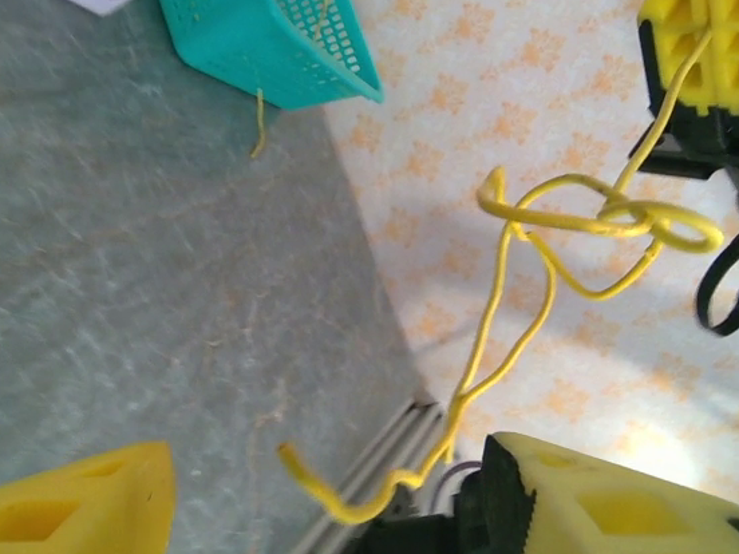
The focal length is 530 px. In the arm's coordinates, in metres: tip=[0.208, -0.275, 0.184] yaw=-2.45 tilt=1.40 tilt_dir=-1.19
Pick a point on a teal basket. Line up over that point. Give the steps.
Teal basket: at (245, 15)
Where the gripper would land: left of the image
Offset right in the image ≈ 0.015 m
Offset up in the image ≈ 0.347 m
Image right, in the arm's axes = (cos(yaw), sin(yaw)) = (cos(-2.45), sin(-2.45)) = (-0.770, -0.638)
Image up, in the arm's axes = (-sin(yaw), cos(yaw)) = (0.638, -0.770)
Move = offset right × image right + offset up × image up = 0.015 × (-0.770, -0.638) + 0.347 × (0.638, -0.770) = (0.210, -0.277) m
New position = tip + move = (0.208, -0.275) + (0.210, -0.277) = (0.418, -0.552) m
Distance to move = √(0.210² + (-0.277)²) = 0.348 m
Lined up before moving (within 0.02 m)? 0.348 ≥ 0.02, so no
